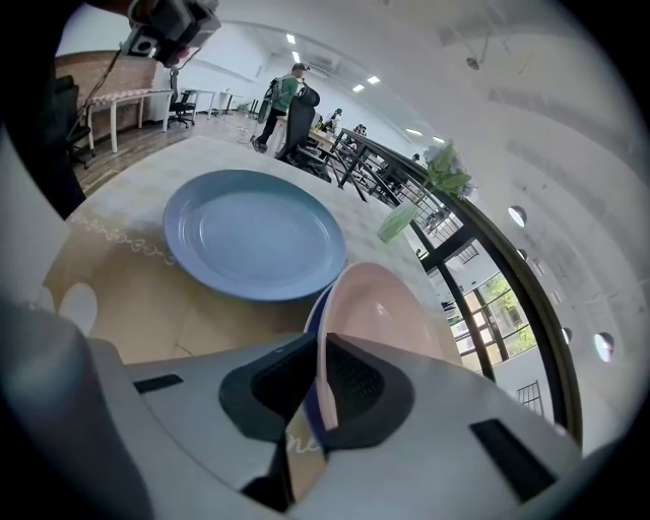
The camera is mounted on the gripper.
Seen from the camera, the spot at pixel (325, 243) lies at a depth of 0.249 m.
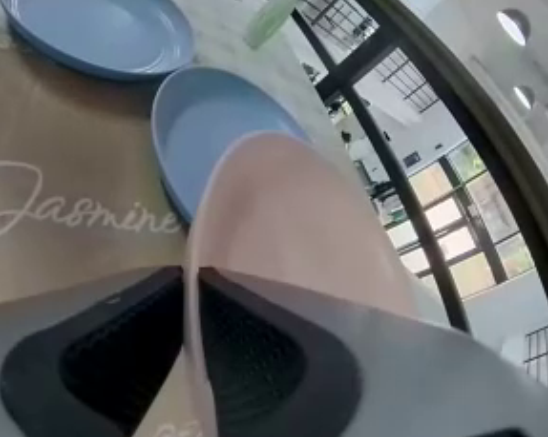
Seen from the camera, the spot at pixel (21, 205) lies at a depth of 0.148 m.
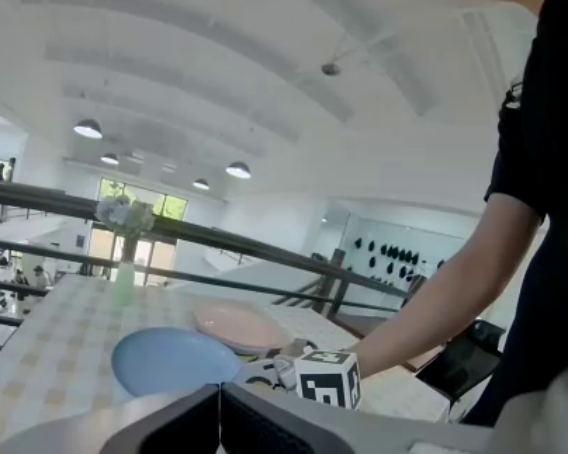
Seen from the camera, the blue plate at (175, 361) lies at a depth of 0.324 m.
